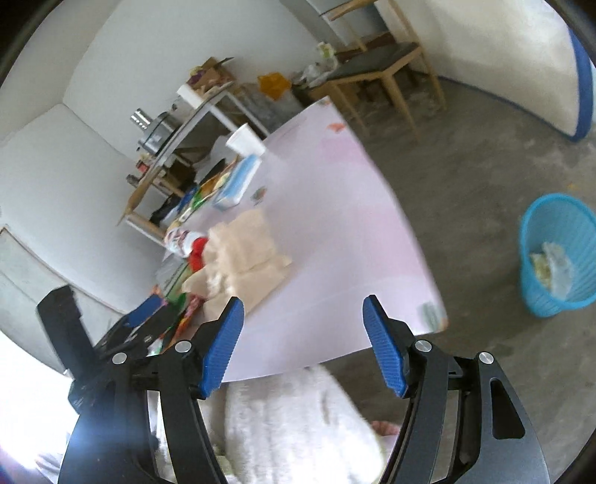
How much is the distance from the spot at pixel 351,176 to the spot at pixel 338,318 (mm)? 181 mm.
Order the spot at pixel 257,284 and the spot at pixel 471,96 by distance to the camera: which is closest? The spot at pixel 257,284.
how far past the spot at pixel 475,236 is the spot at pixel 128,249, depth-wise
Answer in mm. 1315 mm.
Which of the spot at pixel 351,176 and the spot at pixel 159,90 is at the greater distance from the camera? The spot at pixel 159,90.
